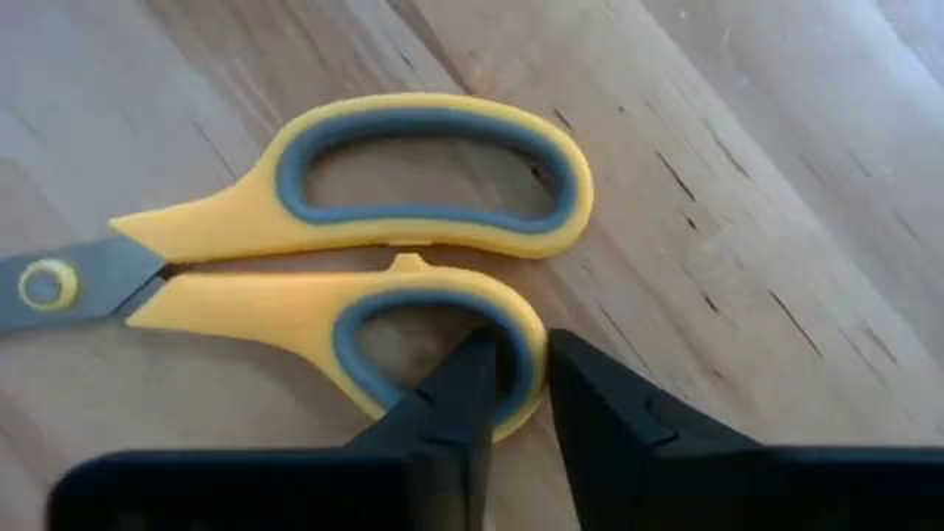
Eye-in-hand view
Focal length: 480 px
Side of the scissors at [300, 311] with respect to the end effector: left or right? Answer in a sentence.
=> To line up with the scissors at [300, 311], the gripper must shift left.
State the up/down offset of the scissors at [300, 311] from the gripper's pointing line in the gripper's own frame. Answer in a sentence.
=> The gripper's vertical error to the scissors at [300, 311], expressed in its own frame, is 0.6 in up.
